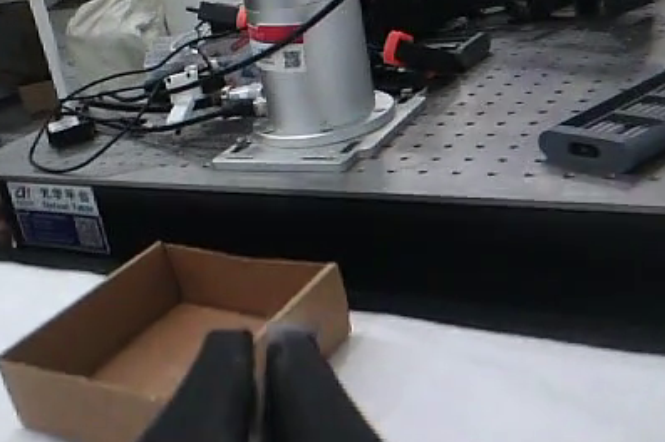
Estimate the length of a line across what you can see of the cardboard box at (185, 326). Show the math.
Real span ≈ 19.5 cm
Edges: (15, 409), (317, 263)
Span in pixels = √((317 - 15)² + (409 - 263)²) = 335 px
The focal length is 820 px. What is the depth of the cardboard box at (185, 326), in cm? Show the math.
Depth = focal length × real span / span in pixels = 820 × 19.5 / 335 = 47.7 cm
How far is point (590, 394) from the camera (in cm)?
41.0
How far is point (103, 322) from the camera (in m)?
0.527
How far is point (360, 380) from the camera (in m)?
0.458
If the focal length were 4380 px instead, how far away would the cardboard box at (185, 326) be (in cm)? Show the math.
Depth = focal length × real span / span in pixels = 4380 × 19.5 / 335 = 255.0 cm
